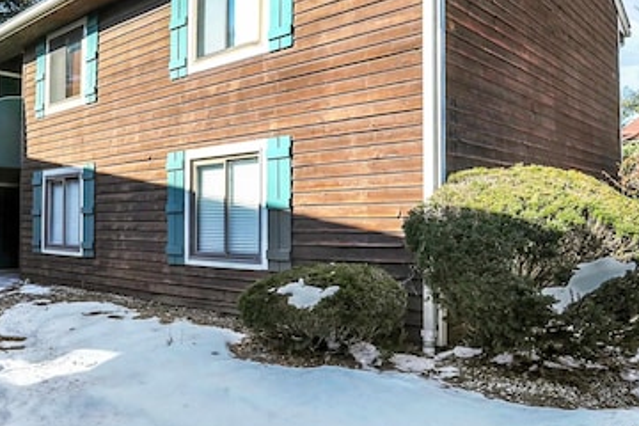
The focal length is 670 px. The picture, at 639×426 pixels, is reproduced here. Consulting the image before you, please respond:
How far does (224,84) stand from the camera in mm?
8433

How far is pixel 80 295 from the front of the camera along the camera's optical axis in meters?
10.0

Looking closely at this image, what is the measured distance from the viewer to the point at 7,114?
12.7m

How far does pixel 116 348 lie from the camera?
6300 mm

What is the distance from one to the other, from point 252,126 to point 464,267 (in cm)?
350

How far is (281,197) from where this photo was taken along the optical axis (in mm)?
7708

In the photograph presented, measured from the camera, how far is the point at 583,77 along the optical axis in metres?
10.7

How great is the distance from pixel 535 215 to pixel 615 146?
25.0 ft

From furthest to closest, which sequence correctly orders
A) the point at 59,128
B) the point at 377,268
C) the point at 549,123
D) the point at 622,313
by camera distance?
the point at 59,128, the point at 549,123, the point at 377,268, the point at 622,313

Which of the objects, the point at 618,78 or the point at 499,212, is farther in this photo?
the point at 618,78

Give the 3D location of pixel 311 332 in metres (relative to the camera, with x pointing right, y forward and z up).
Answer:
(-0.08, 5.83, -1.00)

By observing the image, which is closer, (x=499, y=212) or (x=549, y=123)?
(x=499, y=212)

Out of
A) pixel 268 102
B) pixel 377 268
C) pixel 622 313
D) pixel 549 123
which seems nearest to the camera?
pixel 622 313

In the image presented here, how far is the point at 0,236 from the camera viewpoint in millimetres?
14914

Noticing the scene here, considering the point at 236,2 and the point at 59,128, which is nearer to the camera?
the point at 236,2

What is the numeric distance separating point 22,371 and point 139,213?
14.1ft

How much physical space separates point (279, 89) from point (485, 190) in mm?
2936

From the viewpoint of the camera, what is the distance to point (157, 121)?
9.44 m

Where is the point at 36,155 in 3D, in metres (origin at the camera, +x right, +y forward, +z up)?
(-5.40, 12.29, 1.09)

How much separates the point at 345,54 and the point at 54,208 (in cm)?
724

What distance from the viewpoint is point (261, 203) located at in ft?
26.3

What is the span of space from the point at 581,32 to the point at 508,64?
3.29m

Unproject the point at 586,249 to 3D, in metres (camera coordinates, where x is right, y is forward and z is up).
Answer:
(2.09, 5.59, -0.27)
